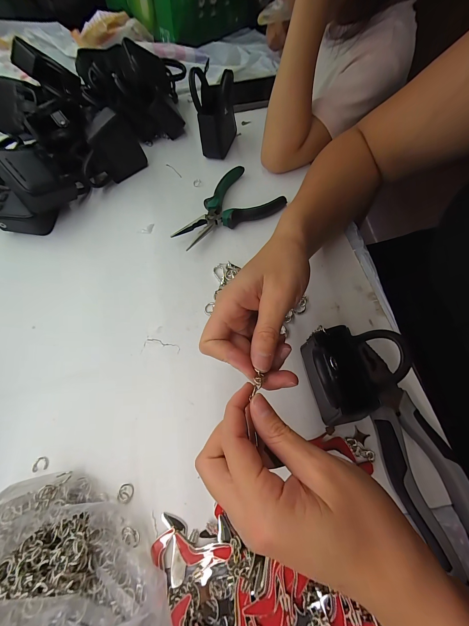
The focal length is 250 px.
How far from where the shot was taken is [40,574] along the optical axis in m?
0.183

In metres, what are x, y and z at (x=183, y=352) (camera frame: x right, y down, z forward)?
(-0.055, 0.043, 0.274)

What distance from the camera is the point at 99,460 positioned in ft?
0.764

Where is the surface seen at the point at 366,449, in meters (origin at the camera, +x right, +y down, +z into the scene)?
(0.119, 0.123, 0.226)

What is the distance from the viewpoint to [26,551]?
19.2 centimetres

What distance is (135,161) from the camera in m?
0.385

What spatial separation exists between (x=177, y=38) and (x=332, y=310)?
25.06 inches

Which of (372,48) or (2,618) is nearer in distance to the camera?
(2,618)

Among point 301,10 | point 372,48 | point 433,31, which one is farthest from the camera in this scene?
point 433,31

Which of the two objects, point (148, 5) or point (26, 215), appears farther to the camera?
point (148, 5)

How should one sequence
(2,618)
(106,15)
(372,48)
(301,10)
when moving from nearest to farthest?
(2,618) → (301,10) → (372,48) → (106,15)

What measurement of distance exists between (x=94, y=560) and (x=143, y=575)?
4.3cm

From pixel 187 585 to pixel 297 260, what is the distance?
0.863ft

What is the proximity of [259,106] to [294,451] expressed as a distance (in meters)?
0.543

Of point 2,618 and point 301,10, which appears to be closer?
point 2,618

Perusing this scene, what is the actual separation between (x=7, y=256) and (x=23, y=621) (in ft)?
1.237

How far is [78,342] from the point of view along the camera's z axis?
287 millimetres

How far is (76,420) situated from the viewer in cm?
25.1

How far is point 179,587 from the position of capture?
193 mm

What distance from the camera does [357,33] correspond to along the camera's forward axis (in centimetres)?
34.0

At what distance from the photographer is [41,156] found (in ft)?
1.097

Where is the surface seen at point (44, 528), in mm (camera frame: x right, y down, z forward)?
(-151, 171, 200)

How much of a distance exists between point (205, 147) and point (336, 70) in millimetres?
212
